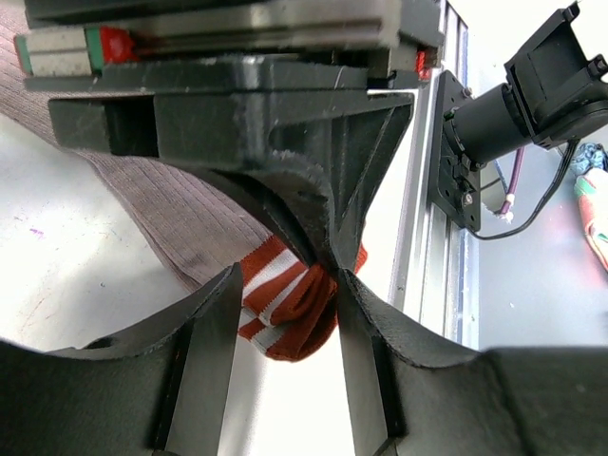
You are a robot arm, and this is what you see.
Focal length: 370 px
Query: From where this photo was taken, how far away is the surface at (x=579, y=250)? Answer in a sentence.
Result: The distance between the lens and the surface at (x=579, y=250) is 0.562 m.
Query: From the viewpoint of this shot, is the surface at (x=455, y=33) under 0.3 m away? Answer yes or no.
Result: No.
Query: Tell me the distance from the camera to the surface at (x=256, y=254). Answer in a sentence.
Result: The distance between the lens and the surface at (x=256, y=254) is 0.179 m.
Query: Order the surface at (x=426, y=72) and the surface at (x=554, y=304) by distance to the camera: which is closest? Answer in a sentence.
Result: In the depth comparison of the surface at (x=426, y=72) and the surface at (x=554, y=304), the closer one is the surface at (x=426, y=72).
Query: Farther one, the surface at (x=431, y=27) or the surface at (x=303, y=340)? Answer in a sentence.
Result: From the camera's viewpoint, the farther of the surface at (x=431, y=27) and the surface at (x=303, y=340) is the surface at (x=303, y=340).
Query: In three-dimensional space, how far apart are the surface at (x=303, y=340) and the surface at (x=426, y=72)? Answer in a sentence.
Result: The direct distance between the surface at (x=303, y=340) and the surface at (x=426, y=72) works out to 0.100 m.
